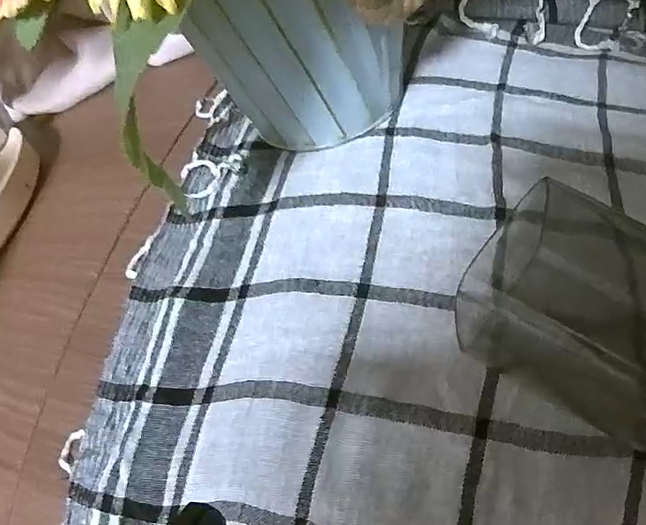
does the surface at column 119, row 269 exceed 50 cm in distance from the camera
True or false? false
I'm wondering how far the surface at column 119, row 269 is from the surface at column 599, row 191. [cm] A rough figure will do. 27 cm
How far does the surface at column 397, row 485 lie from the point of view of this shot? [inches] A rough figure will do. 7 in
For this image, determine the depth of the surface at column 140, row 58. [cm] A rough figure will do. 16 cm
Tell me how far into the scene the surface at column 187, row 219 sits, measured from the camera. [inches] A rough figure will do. 12 in
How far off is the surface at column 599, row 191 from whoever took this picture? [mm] 240 mm
